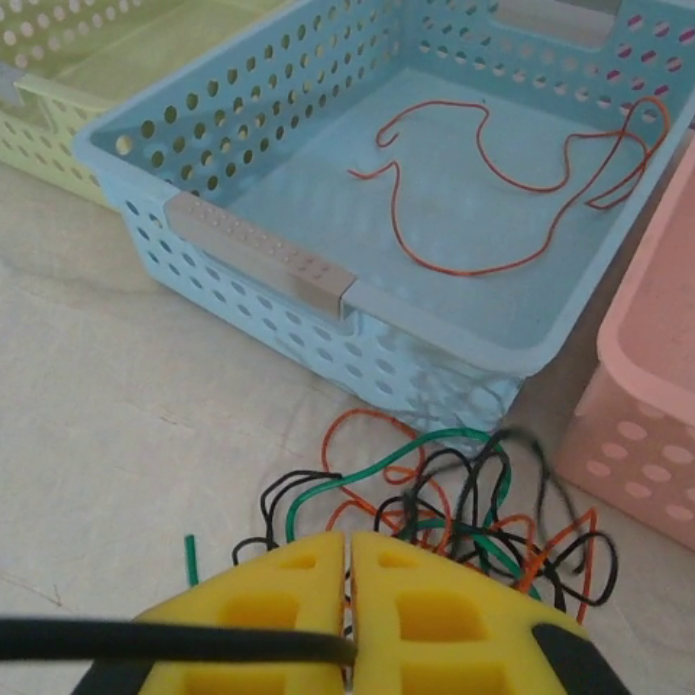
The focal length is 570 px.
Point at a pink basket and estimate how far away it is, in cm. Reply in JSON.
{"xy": [688, 435], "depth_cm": 16.7}
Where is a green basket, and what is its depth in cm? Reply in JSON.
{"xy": [16, 73], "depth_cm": 26.8}
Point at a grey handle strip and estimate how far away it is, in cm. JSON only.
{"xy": [251, 249], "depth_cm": 19.2}
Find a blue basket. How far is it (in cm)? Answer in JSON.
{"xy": [225, 159], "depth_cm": 31.1}
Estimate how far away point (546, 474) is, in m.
0.232
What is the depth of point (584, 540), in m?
0.215
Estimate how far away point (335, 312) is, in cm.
18.6
